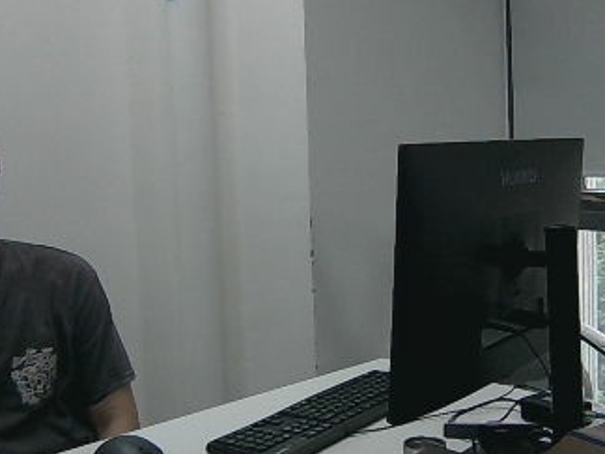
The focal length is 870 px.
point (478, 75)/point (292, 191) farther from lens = Point (478, 75).
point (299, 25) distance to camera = 2.27 m.
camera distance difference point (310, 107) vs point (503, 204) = 1.20 m.
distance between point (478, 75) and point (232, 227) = 0.96 m.
